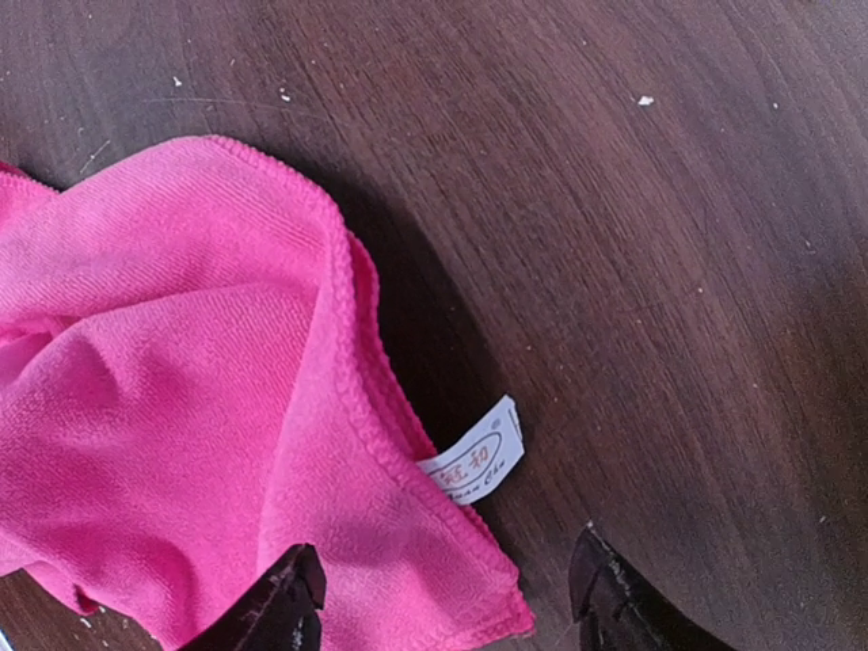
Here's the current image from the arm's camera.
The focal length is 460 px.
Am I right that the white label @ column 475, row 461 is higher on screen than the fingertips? Yes.
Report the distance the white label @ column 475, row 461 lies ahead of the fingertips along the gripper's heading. 2.6 centimeters or so.
